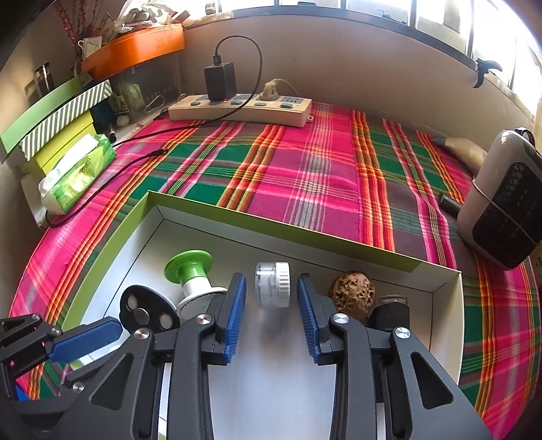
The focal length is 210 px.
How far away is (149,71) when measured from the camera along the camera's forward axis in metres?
0.310

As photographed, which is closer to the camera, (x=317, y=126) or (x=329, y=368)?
(x=329, y=368)

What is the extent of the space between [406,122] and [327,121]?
7.76 inches

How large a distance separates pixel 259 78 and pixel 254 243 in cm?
40.8

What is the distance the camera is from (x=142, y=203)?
14.1 centimetres

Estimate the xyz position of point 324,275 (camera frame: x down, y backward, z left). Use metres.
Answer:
(0.033, -0.136, -0.038)

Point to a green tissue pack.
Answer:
[78,172]

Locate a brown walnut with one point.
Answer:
[352, 294]

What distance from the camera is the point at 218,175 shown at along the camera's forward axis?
0.208m

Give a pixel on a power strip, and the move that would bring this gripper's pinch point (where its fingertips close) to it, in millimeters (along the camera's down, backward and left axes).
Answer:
(265,114), offset (-203, -146, 6)

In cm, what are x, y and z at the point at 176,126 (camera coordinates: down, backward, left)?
(-17.5, -30.7, 16.0)

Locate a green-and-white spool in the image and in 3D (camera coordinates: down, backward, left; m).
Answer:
(190, 274), at (0.027, -0.112, 0.046)

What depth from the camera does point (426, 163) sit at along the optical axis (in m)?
0.236

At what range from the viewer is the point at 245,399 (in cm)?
8.9

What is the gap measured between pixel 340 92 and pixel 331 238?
0.376 meters

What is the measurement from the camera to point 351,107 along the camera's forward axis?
35.6cm

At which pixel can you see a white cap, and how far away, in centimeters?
(271, 289), 11.0 centimeters

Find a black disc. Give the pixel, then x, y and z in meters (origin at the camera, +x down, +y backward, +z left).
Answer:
(146, 311), at (0.049, -0.098, 0.071)

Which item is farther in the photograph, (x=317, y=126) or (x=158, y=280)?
(x=317, y=126)

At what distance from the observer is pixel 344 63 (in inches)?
11.57

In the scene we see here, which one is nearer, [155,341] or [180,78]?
[155,341]

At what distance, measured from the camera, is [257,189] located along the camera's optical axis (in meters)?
0.193

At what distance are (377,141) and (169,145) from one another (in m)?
0.306
